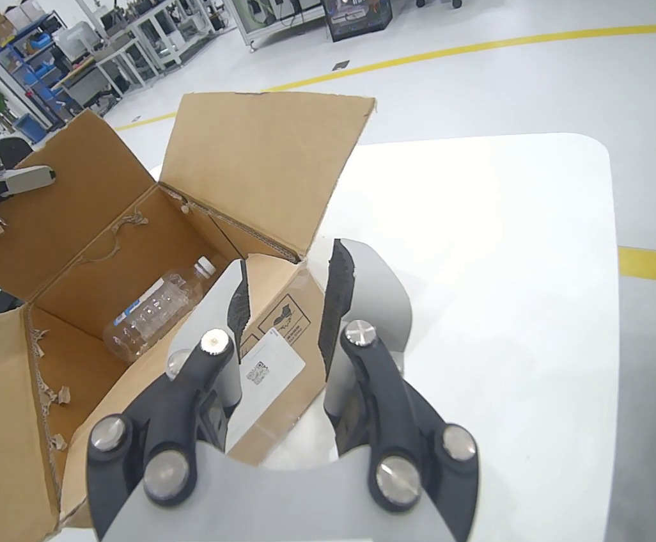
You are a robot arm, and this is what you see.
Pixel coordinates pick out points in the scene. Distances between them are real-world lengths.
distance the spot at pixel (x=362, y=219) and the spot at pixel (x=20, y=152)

17.8 inches

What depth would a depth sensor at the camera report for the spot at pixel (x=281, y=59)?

106.0 inches

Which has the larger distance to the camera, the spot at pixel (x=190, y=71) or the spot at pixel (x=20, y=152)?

the spot at pixel (x=190, y=71)

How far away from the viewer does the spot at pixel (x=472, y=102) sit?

58.7 inches

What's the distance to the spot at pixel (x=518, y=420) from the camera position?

10.3 inches

